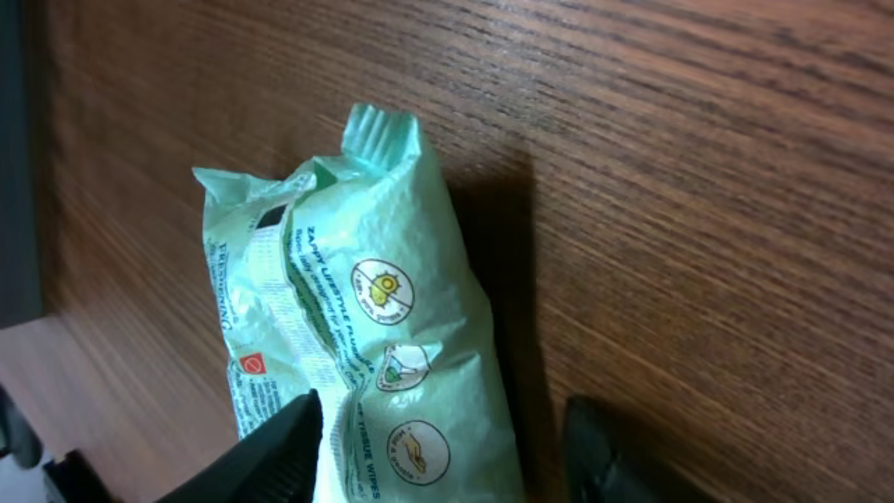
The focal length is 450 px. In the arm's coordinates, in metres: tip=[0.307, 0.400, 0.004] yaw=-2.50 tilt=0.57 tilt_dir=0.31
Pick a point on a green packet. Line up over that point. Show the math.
Green packet: at (355, 306)
Spot straight below the gripper: (442, 416)
Offset right in the image ≈ -0.008 m
Offset up in the image ≈ 0.027 m
Image right, in the arm's axes = (cos(yaw), sin(yaw)) = (cos(-2.50), sin(-2.50)) = (-0.801, -0.598)
Image up, in the arm's axes = (-sin(yaw), cos(yaw)) = (0.598, -0.801)
Move = offset right × image right + offset up × image up = -0.008 × (-0.801, -0.598) + 0.027 × (0.598, -0.801) = (0.023, -0.017) m
Goal = tip + move = (0.307, 0.400) + (0.023, -0.017) = (0.330, 0.383) m
Length of the move = √(0.023² + (-0.017)²) = 0.029 m
Already lined up (within 0.02 m)? 0.029 ≥ 0.02, so no
